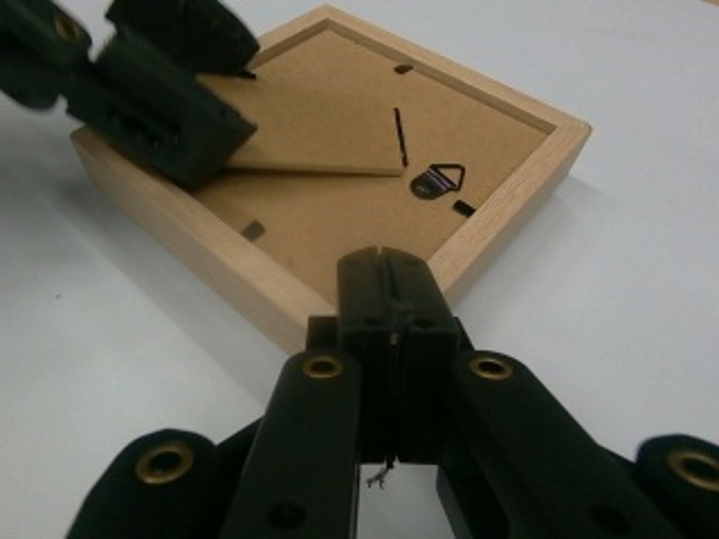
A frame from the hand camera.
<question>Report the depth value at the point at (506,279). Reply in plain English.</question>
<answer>Roughly 16.3cm.</answer>
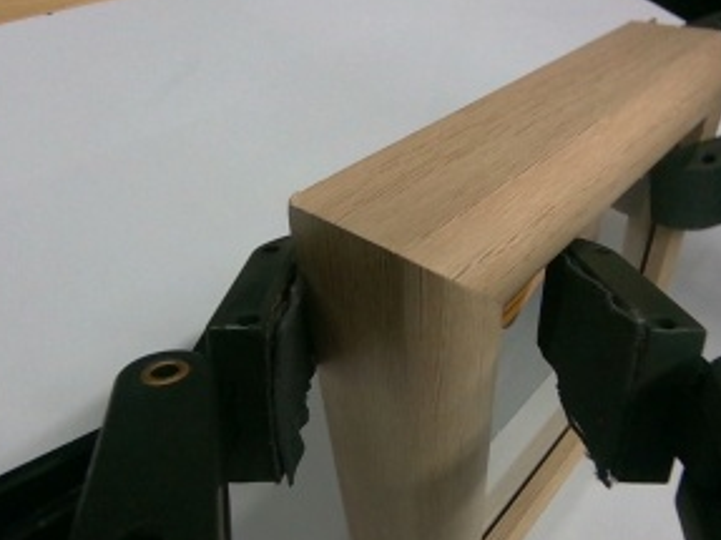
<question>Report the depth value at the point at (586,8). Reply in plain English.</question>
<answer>Roughly 41.3cm.</answer>
